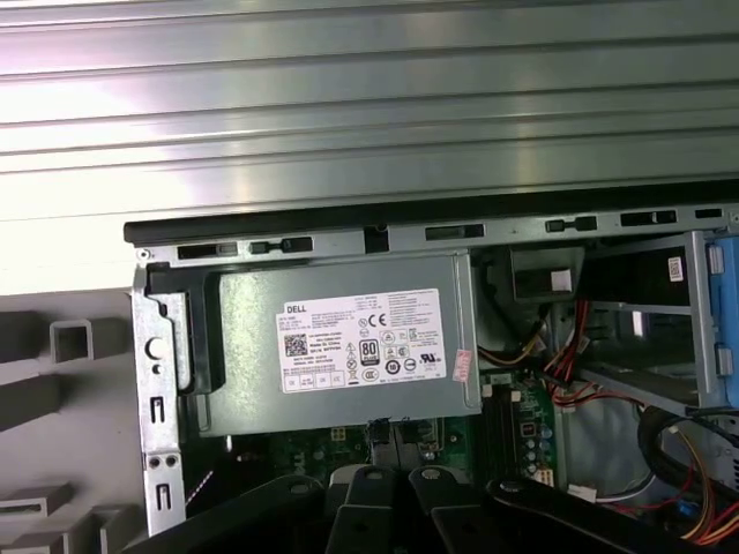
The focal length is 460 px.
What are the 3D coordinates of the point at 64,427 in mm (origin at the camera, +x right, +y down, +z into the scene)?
(-242, 115, 358)

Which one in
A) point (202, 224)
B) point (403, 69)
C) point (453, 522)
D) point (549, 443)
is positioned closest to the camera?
point (453, 522)

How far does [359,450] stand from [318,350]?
0.557 feet

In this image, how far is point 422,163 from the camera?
0.38m

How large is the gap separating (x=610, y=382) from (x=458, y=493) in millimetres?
231

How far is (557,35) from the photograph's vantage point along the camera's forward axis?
38.1 cm

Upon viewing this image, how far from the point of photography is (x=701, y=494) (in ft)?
1.05

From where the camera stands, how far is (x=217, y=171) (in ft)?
1.22

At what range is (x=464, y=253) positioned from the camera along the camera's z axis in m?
0.21

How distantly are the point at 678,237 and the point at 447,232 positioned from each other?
122 millimetres

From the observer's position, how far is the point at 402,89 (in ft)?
1.24

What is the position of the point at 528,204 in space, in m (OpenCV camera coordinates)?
(0.072, -0.035, 0.208)

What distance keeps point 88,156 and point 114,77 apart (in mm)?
68

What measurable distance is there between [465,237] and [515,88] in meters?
0.24

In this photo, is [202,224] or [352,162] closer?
[202,224]

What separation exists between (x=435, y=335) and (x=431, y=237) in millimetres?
46

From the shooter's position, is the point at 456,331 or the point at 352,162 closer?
the point at 456,331

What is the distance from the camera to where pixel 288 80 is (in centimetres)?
37.3

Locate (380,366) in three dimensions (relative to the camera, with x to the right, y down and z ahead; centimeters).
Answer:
(0.5, 3.9, 21.4)

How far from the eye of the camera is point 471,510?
0.10 meters

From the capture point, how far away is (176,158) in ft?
1.21

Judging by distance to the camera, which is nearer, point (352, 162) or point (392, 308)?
point (392, 308)

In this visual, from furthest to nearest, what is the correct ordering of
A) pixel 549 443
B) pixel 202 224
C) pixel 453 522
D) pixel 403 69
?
pixel 403 69, pixel 549 443, pixel 202 224, pixel 453 522
